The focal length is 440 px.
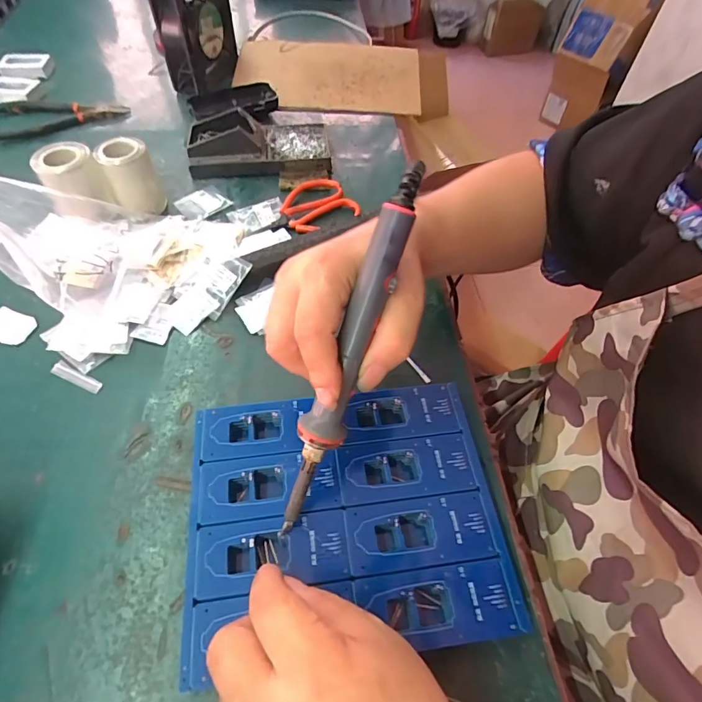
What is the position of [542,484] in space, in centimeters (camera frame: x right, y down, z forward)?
(14.0, 9.8, 32.3)

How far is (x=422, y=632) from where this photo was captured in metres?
0.247

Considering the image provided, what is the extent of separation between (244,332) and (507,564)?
0.860 feet

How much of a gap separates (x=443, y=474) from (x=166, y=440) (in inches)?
7.90

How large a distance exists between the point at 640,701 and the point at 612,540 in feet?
0.264

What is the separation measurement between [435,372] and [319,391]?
16.0 cm

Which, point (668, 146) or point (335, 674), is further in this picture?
point (668, 146)

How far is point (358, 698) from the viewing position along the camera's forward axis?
0.568ft

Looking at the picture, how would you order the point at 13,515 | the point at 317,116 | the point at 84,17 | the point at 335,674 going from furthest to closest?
the point at 84,17
the point at 317,116
the point at 13,515
the point at 335,674

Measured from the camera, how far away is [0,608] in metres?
0.261

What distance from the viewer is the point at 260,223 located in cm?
45.9

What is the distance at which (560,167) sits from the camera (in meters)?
0.351

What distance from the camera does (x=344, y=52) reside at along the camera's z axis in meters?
0.631

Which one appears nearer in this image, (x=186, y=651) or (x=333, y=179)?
(x=186, y=651)

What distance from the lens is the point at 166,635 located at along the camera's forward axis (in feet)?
0.844

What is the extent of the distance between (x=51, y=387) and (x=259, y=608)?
0.823ft

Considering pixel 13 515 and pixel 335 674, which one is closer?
pixel 335 674

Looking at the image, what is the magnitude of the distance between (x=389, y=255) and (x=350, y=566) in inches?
7.24

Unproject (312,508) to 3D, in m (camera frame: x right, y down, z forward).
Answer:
(-0.025, 0.101, 0.283)

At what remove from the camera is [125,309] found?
0.384 metres

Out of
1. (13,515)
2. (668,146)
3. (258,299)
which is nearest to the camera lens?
(668,146)

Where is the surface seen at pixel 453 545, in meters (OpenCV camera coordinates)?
(0.064, 0.121, 0.274)

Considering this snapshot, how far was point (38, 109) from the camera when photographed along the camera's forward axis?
563mm
